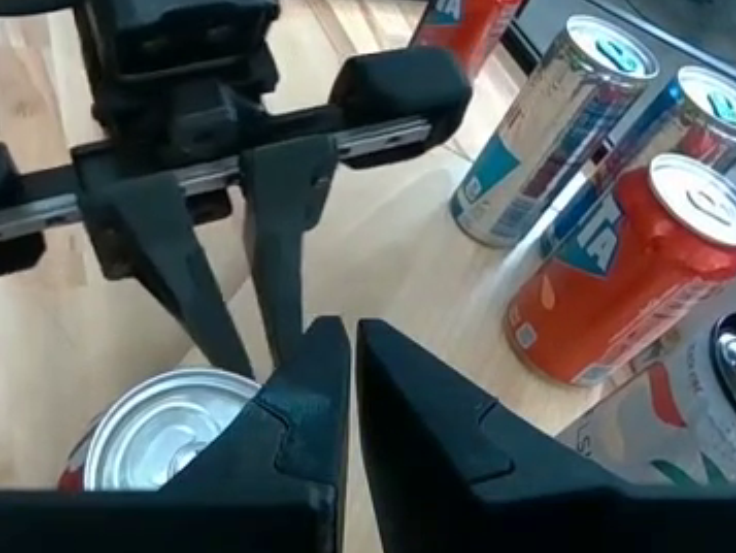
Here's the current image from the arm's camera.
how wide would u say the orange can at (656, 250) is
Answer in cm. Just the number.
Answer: 6.0
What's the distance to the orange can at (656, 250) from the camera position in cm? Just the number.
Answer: 28.8
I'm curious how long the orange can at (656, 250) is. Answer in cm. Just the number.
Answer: 12.9
